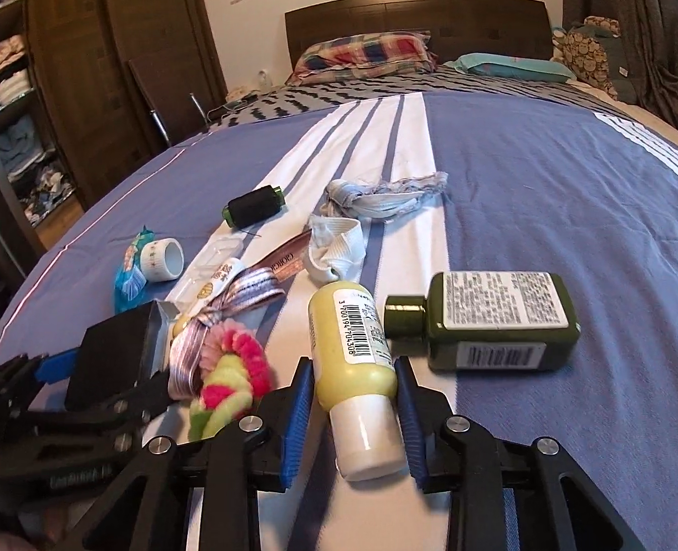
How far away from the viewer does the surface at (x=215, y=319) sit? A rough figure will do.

152 millimetres

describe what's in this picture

A black gripper is around a yellowish bottle on a blue and white striped bedspread, with a dark green bottle, hair ties and other small items nearby and pillows at the far end.

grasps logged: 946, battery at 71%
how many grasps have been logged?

946 grasps have been logged.

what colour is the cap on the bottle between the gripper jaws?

white

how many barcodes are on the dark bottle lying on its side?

just one

